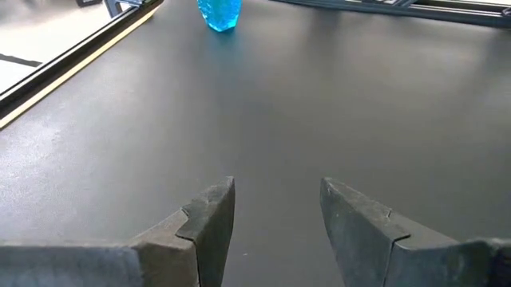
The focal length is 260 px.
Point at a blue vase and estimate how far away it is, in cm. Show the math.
Position in the image: (224, 17)
Edges: (203, 15), (238, 15)
Size in pixels = 238 - 203 = 35 px
Real size ≈ 6.6 cm
Depth = focal length × real size / size in pixels = 260 × 6.6 / 35 = 49.0 cm
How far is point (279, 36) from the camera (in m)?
0.490
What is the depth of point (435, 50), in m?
0.458
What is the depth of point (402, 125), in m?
0.333
